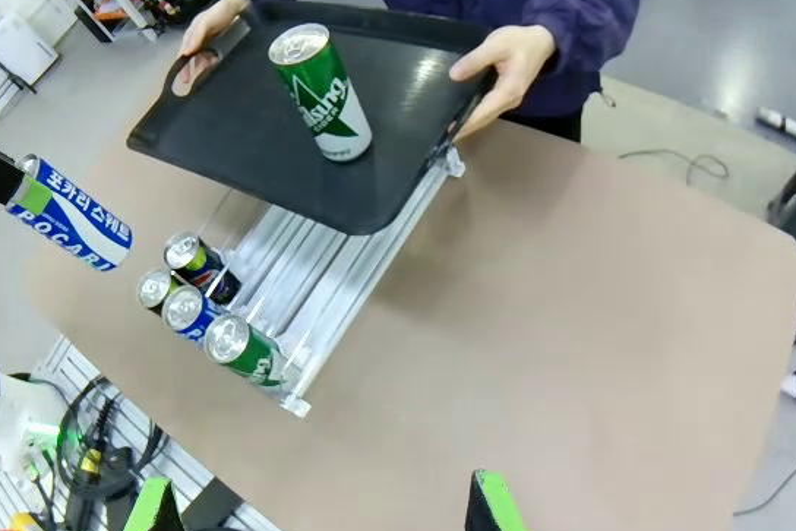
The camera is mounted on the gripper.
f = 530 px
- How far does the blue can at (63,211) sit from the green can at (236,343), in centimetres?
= 20.7
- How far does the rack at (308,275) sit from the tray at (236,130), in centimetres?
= 20.4
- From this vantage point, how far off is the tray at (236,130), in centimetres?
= 58.2
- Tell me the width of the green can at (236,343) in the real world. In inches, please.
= 1.8
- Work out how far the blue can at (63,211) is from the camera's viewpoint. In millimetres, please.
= 392
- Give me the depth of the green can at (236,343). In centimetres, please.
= 51.3
